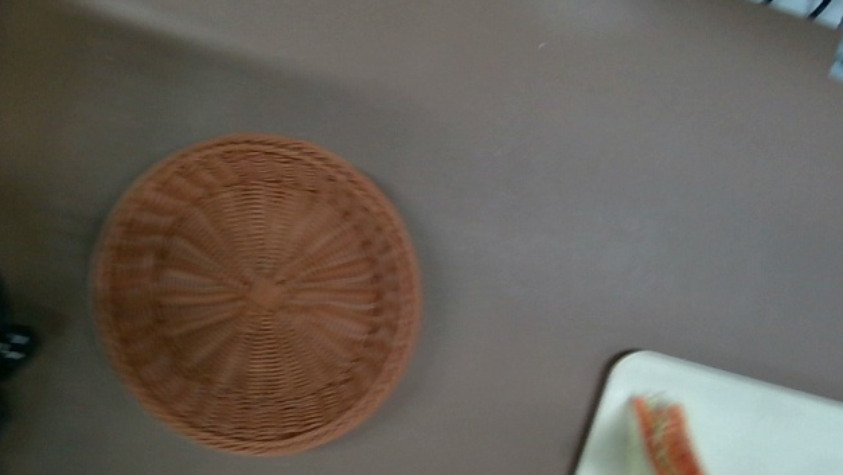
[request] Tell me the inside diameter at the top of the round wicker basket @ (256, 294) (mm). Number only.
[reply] 273
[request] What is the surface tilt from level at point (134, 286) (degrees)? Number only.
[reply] 43
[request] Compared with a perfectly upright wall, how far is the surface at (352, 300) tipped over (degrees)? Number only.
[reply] 84
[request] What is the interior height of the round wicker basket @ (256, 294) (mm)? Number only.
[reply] 41
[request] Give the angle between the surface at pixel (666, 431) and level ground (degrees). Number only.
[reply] 60
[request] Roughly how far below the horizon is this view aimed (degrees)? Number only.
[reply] 86
